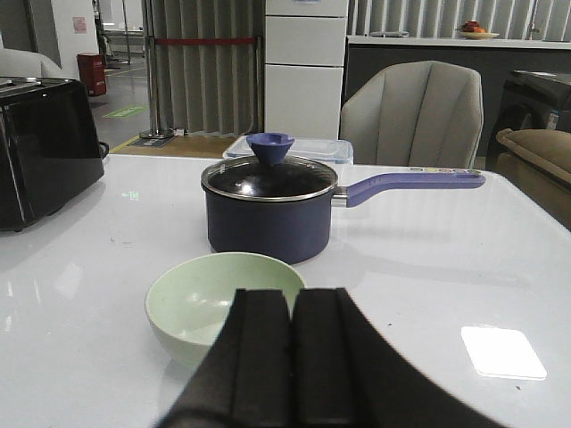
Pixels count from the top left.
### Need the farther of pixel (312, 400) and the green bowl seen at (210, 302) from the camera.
The green bowl seen at (210, 302).

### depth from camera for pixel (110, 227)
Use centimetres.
About 61.4 centimetres.

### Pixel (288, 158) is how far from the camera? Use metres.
About 0.593 metres.

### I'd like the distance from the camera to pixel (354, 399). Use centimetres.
About 7.8 centimetres.

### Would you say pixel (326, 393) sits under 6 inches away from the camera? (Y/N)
Y.

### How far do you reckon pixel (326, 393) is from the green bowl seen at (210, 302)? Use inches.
About 15.2 inches.

